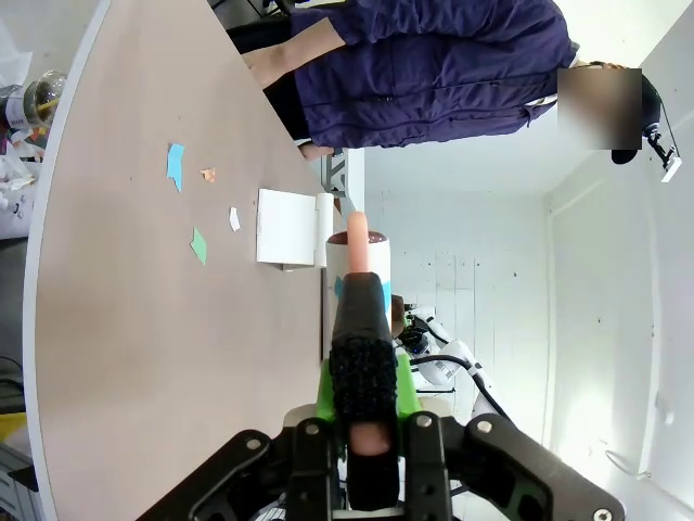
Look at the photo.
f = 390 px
Which is closer to where the photo was taken from, the point at (453, 306) or the point at (589, 312)? Answer in JSON. Answer: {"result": "point at (589, 312)"}
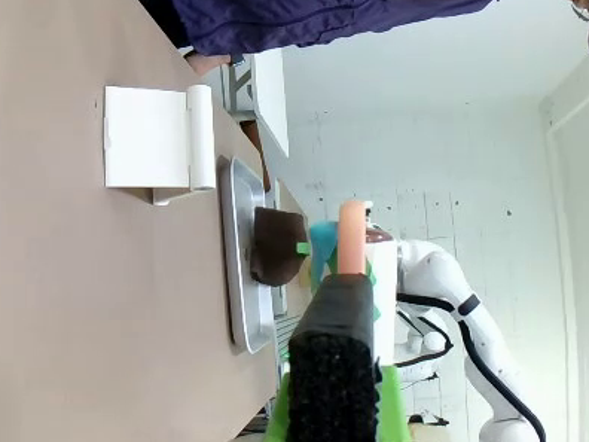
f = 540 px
Which is closer to where the photo was taken from, the point at (546, 194) or the point at (113, 381)? Answer in JSON. Answer: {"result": "point at (113, 381)"}
